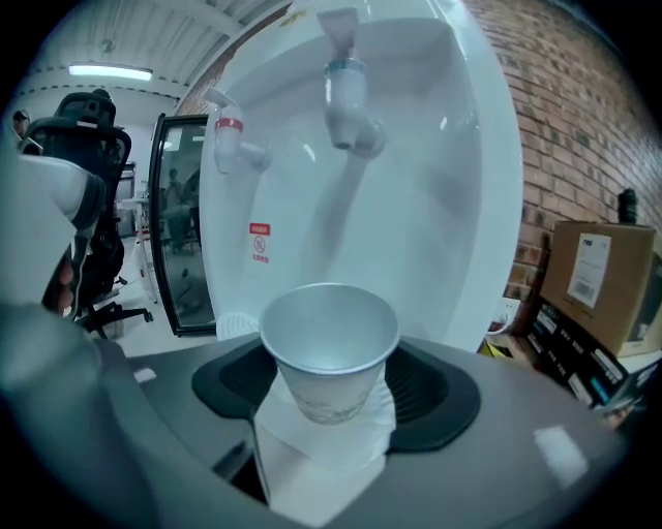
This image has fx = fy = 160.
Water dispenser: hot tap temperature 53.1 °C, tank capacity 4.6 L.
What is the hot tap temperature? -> The hot tap temperature is 53.1 °C.
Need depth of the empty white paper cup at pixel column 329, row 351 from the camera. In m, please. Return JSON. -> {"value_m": 0.096}
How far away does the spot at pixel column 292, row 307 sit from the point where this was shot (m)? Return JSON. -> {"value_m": 0.089}
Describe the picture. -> A fisheye view shows a pale disposable cup in front of a white water dispenser with two taps, with an office chair on the left and a cardboard box by a brick wall on the right.
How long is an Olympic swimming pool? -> 50 metres
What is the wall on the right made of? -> The wall on the right is made of brick.
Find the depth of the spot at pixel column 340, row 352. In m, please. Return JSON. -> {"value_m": 0.096}
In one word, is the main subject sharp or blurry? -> Sharp
